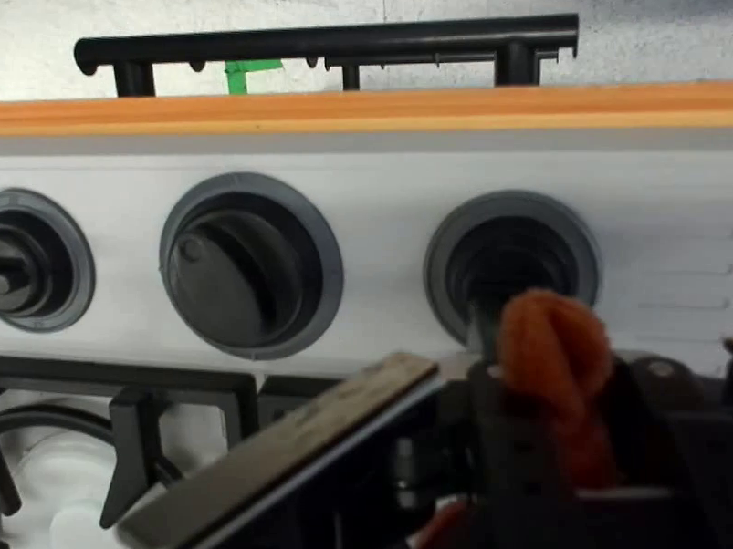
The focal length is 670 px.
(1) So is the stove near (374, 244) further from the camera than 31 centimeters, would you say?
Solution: nope
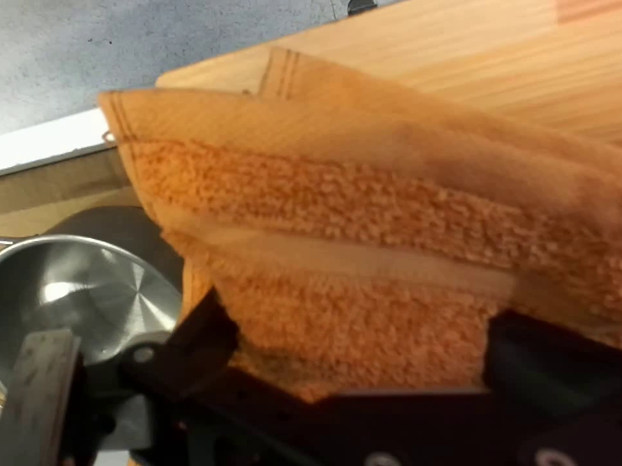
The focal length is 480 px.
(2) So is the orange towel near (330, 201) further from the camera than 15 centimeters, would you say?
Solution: nope
